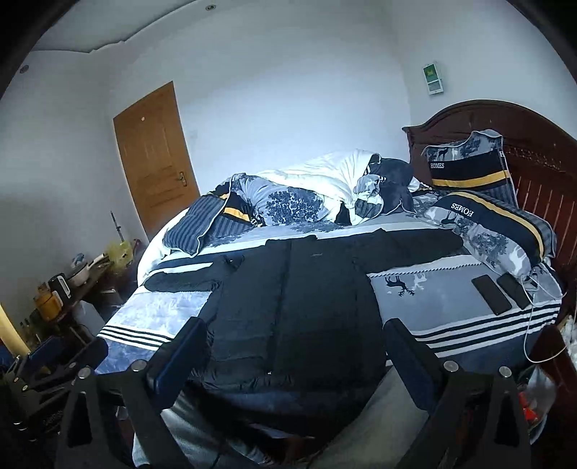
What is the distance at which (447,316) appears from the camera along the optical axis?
450 millimetres

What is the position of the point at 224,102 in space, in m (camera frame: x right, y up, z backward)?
(-0.695, 1.512, -1.797)

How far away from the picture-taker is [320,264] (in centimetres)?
72.4

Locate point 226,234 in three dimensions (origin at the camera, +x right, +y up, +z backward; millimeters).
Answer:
(-387, 106, -1258)

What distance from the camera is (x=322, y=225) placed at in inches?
43.86

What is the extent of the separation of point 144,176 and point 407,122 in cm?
306.6

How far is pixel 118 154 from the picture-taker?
197.6 cm

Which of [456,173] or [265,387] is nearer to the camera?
[265,387]

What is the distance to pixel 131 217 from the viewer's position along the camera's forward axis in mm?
2311

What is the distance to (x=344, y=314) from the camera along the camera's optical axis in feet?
1.698

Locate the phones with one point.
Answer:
(499, 292)

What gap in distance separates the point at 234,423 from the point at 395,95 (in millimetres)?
2665

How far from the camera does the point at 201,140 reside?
1.981 meters

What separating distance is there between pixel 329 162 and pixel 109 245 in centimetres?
198.6

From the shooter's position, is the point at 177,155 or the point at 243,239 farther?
the point at 177,155

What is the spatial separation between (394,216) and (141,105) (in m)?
2.833

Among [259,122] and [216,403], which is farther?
[259,122]

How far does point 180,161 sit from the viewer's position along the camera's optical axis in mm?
2090
